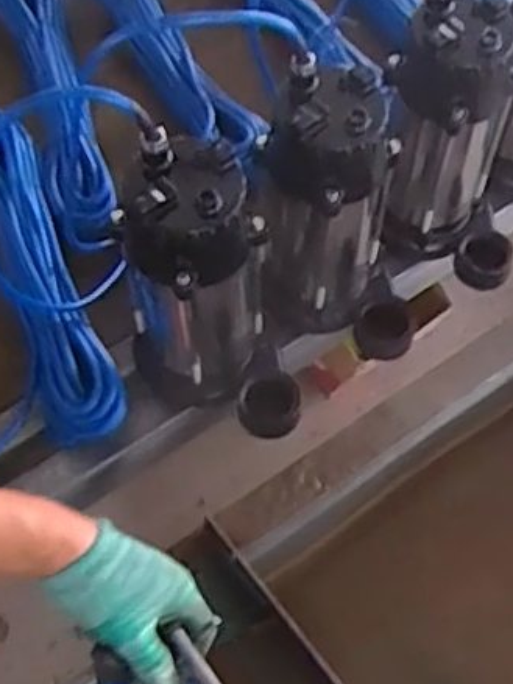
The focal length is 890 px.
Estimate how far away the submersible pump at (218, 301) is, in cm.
71.7
